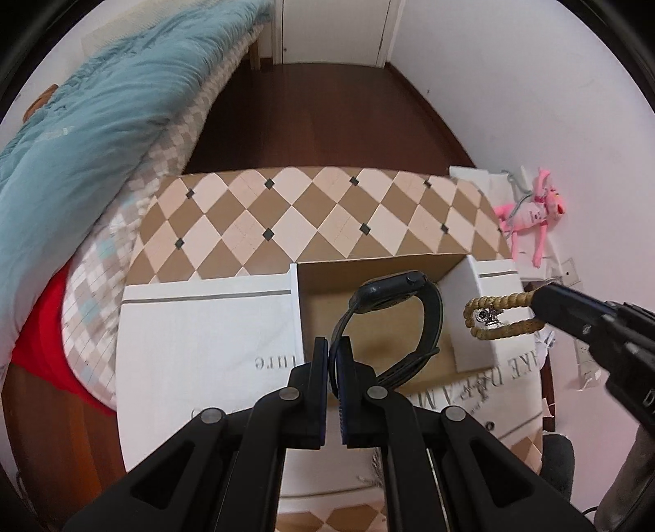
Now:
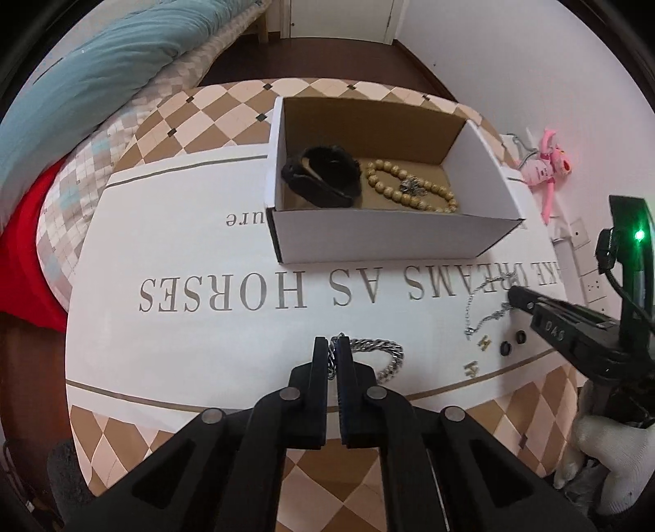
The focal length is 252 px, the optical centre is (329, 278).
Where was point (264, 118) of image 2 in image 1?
[271, 235]
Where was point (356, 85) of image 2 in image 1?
[359, 176]
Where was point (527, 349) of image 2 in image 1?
[494, 433]
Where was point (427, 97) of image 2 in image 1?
[428, 182]
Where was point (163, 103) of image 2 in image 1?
[161, 191]
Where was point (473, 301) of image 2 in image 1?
hidden
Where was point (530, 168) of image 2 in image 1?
[524, 213]
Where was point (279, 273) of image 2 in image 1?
hidden
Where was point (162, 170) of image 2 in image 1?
[179, 296]
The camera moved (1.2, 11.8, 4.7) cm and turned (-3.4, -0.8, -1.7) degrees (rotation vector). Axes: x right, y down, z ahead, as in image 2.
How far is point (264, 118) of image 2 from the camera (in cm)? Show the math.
In image 1: (271, 235)
Lens distortion: too large to triangulate
Estimated depth ≈ 24.4 cm
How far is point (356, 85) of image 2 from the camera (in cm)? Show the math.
In image 1: (359, 176)
Lens distortion: too large to triangulate
Estimated depth ≈ 28.6 cm
